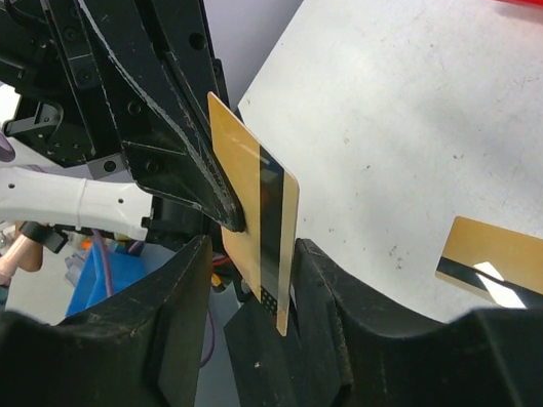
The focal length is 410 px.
viewer distance to point (x=195, y=318) = 11.5 cm
direct distance point (x=61, y=263)–point (x=133, y=273) = 164.3 cm
range to point (x=351, y=45) = 50.3 cm
measured depth of point (x=61, y=263) = 223.8 cm
range to point (x=179, y=102) = 15.9 cm
point (x=354, y=43) camera depth = 50.0 cm
point-to-point distance point (x=351, y=45)–point (x=195, y=318) = 46.7 cm
